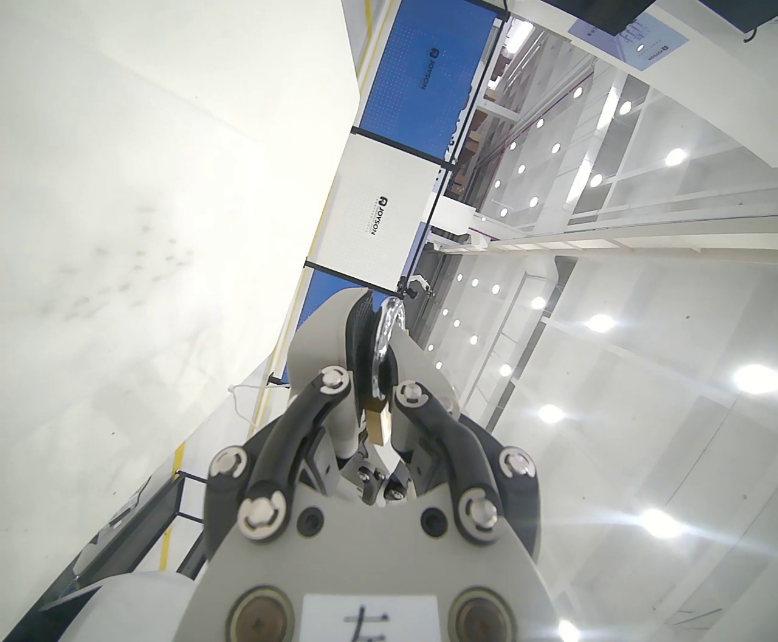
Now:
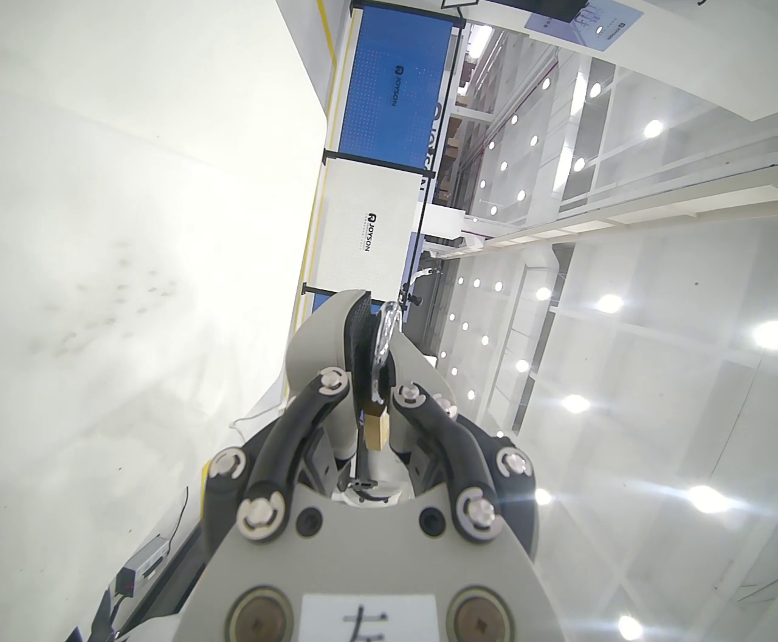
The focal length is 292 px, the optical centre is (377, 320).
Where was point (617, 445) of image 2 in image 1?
[582, 459]
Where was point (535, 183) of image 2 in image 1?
[550, 192]
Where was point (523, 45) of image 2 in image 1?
[561, 49]
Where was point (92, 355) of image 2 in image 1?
[100, 321]
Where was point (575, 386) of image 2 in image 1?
[552, 398]
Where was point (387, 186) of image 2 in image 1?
[403, 171]
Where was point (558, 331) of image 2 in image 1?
[545, 342]
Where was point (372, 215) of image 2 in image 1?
[383, 198]
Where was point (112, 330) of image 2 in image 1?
[124, 297]
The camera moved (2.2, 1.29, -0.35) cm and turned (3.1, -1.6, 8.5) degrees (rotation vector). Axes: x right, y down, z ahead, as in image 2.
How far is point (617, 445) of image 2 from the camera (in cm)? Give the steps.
Match in image 1: (582, 459)
Lens distortion: too large to triangulate
Depth ≈ 392.3 cm
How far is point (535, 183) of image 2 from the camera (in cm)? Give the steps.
Match in image 1: (550, 192)
Lens distortion: small
With the camera's turn undone = (550, 192) rotated by (-3.1, 1.6, -8.5) degrees = (537, 184)
Shift in x = 537 - 535 = 2 px, too small to triangulate
Depth ≈ 526.6 cm
